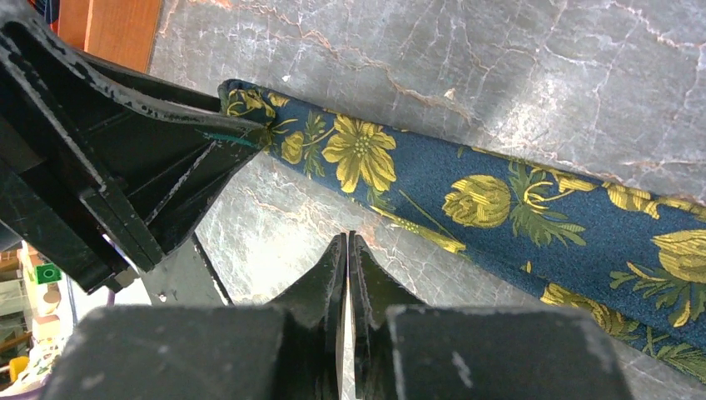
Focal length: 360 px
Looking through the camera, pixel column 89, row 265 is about 12.1 cm away.
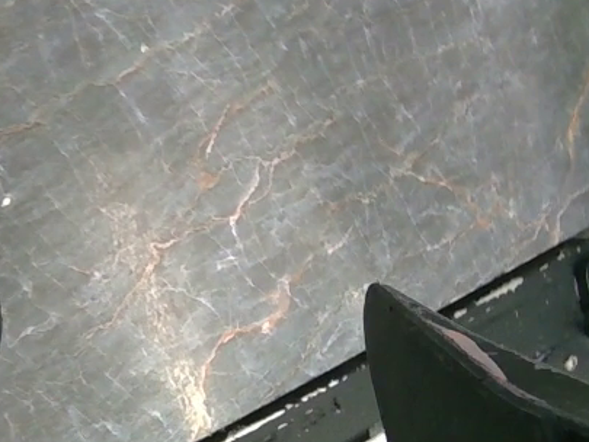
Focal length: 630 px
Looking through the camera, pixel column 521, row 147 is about 47.2 cm away.
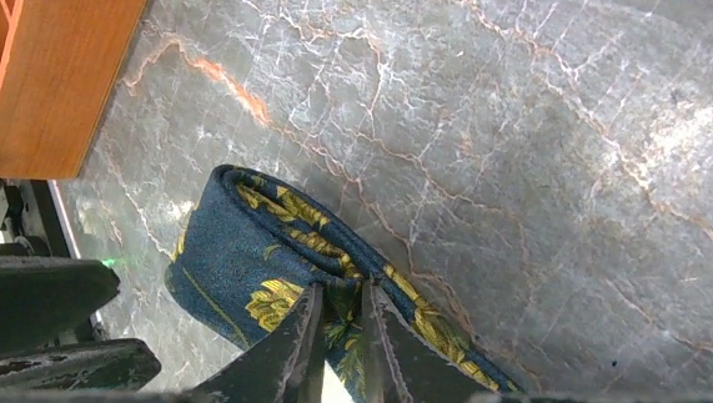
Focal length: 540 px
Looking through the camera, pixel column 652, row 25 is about 11.1 cm away.
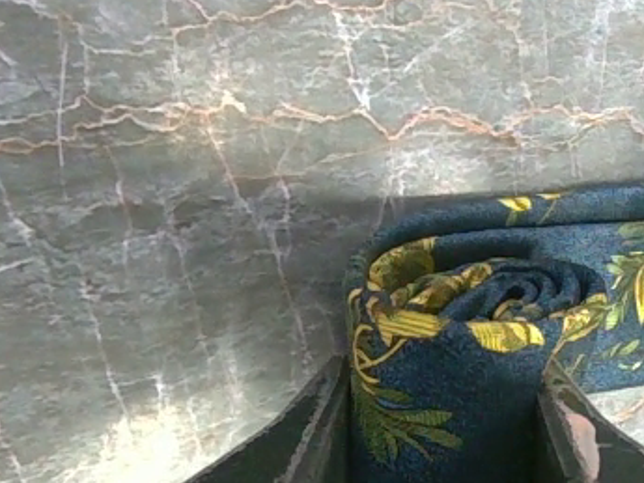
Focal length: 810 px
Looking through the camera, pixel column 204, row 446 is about 15.9 cm away.
